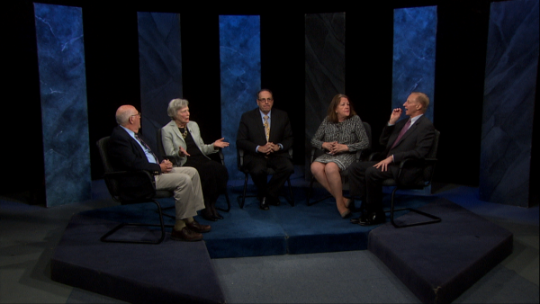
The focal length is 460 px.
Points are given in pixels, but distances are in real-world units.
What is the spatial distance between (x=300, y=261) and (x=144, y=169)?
1.43 meters

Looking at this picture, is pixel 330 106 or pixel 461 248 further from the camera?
pixel 330 106

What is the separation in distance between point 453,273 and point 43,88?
4.41 m

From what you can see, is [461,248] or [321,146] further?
[321,146]

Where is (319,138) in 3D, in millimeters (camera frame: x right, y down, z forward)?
(526, -140, 4898)

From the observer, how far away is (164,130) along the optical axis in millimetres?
4387

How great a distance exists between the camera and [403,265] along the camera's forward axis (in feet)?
10.3

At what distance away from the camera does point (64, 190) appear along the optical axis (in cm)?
524

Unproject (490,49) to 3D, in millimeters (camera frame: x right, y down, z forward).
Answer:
(2427, -1122, 5020)

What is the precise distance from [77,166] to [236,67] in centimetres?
233

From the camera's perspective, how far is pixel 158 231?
3.95 metres

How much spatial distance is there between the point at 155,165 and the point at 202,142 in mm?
1089

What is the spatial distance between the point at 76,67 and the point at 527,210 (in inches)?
202

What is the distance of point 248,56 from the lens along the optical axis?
609 centimetres

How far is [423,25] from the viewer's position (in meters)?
5.33

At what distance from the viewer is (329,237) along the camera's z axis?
3.78 metres

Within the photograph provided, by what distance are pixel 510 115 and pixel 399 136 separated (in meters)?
1.47

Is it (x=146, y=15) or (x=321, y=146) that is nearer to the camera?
(x=321, y=146)

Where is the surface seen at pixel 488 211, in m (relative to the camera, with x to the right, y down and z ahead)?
(2.26, 0.62, 4.72)

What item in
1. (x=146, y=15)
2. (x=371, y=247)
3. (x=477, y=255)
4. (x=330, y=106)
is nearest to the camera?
(x=477, y=255)

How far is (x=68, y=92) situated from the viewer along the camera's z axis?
5152mm

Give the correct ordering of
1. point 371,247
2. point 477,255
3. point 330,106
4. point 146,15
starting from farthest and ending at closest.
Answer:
1. point 146,15
2. point 330,106
3. point 371,247
4. point 477,255

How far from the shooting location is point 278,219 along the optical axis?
13.9ft
